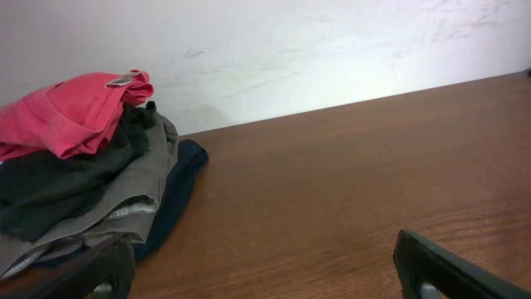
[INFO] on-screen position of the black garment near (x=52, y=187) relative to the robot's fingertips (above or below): Above
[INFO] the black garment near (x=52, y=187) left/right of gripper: Left
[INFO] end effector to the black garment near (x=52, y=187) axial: 0.16 m
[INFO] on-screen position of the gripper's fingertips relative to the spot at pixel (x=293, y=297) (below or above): Above
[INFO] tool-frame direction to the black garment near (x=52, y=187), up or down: Down
